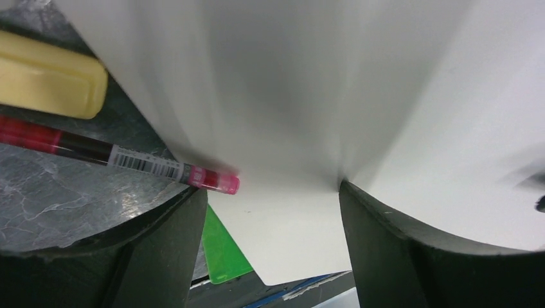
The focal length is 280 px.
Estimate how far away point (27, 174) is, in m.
0.116
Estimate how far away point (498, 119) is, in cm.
13.3
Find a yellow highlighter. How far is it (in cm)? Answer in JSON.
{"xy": [53, 79], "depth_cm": 9.2}
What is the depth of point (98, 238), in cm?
7.9
